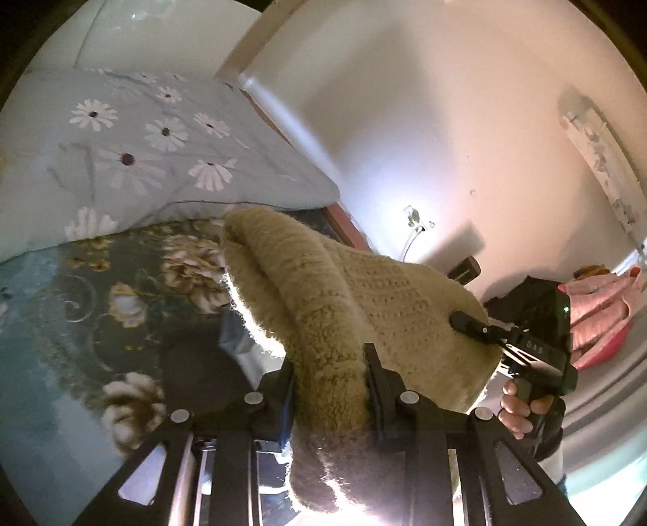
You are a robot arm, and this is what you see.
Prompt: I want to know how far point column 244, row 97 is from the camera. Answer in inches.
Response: About 38.4 in.

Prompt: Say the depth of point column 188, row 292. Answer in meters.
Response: About 0.409 m.

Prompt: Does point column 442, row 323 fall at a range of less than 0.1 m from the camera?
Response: No.

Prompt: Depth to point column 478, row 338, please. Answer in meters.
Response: About 0.224 m.

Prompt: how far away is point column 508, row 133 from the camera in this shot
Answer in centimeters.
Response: About 112.1 cm.

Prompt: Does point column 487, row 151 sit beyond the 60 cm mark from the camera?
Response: Yes.

